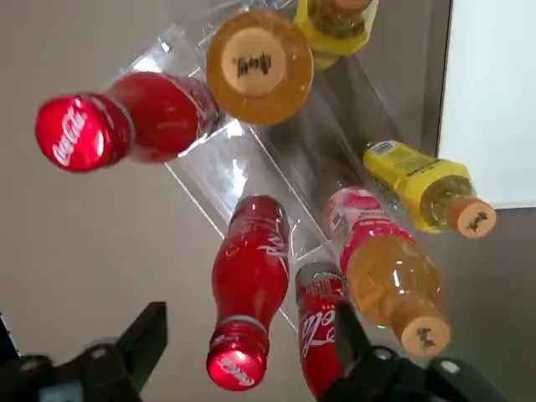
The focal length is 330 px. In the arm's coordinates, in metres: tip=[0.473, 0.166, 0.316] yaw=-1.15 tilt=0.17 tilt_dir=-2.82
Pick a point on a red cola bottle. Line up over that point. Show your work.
Red cola bottle: at (249, 270)
Where the gripper would land: (257, 273)
Error right in the image ≈ -0.004 m
Error up in the image ≈ 0.000 m
Image right, in the arm's axes = (cos(yaw), sin(yaw)) = (cos(-1.15), sin(-1.15)) = (0.408, -0.913)
Image up, in the arm's axes = (-sin(yaw), cos(yaw)) = (0.913, 0.408)
Move = error right × image right + error up × image up = -0.004 × (0.408, -0.913) + 0.000 × (0.913, 0.408) = (-0.002, 0.004) m
Target = tip + move = (0.473, 0.166) + (-0.002, 0.004) = (0.471, 0.170) m
Distance to move = √((-0.002)² + 0.004²) = 0.004 m
Lined up to begin with (within 0.02 m)? 0.004 < 0.02, so yes
